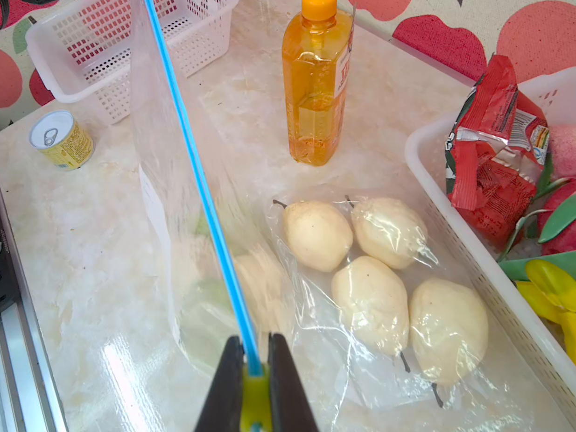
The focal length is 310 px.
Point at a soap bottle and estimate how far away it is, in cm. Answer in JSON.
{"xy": [318, 84], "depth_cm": 35.3}
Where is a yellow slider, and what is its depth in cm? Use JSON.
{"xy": [256, 395], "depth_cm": 8.2}
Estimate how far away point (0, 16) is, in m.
0.560
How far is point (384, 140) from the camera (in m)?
0.483
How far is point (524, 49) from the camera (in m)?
0.469
